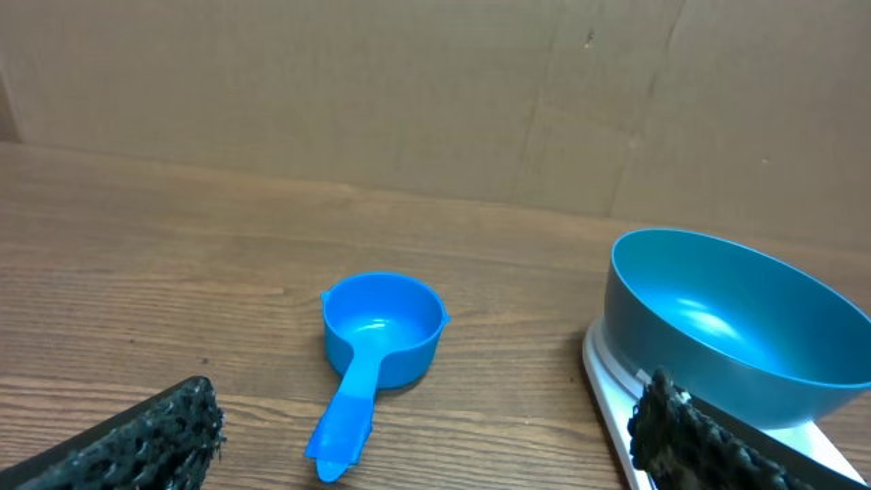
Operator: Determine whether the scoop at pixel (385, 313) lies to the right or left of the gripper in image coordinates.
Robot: left
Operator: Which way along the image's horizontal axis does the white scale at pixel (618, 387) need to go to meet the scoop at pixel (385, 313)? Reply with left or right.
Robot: left
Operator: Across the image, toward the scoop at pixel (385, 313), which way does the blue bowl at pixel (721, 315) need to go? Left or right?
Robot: left
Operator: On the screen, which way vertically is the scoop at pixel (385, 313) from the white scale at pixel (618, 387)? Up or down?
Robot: up
